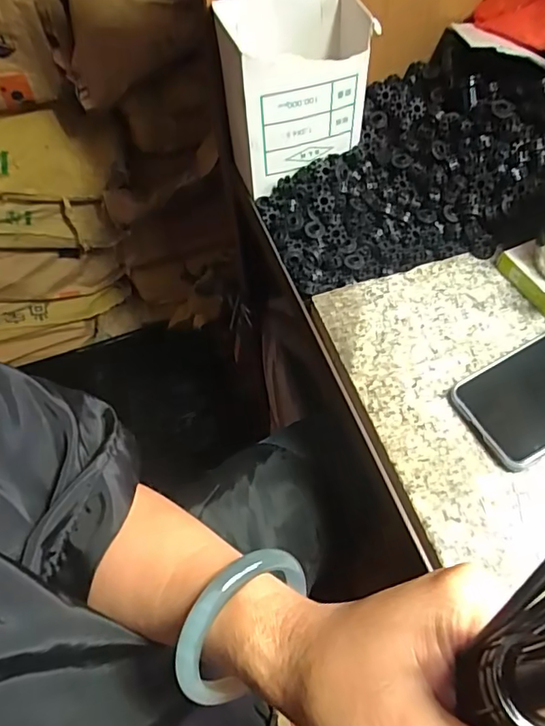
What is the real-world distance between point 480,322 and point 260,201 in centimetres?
25.2

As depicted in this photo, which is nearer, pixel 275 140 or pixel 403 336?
pixel 403 336

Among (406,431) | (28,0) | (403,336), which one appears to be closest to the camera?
(406,431)

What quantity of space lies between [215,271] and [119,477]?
105.4 centimetres

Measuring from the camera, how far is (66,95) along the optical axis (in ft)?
2.84

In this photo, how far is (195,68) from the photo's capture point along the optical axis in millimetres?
871

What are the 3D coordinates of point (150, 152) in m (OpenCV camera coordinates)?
(-0.225, -0.393, 1.000)

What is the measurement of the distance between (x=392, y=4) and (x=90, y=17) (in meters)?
0.52

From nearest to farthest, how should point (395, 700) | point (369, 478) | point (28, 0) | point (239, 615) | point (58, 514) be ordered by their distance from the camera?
point (395, 700) < point (239, 615) < point (58, 514) < point (369, 478) < point (28, 0)

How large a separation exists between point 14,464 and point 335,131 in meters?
0.40

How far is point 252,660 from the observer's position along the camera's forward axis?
0.19 metres

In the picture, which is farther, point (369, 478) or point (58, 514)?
point (369, 478)

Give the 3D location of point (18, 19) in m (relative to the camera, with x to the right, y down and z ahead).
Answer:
(-0.357, -0.486, 0.773)

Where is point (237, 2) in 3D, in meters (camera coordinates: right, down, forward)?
(-0.029, -0.308, 0.456)

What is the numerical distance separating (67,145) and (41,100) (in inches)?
3.43

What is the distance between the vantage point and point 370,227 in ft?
1.61

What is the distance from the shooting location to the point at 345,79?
45.8 centimetres

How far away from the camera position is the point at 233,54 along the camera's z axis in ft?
1.35

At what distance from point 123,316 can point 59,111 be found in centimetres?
53.5

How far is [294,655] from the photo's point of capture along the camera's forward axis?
181mm

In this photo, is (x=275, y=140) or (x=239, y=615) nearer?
(x=239, y=615)

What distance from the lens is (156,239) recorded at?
1211 mm

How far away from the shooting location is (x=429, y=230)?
483 millimetres
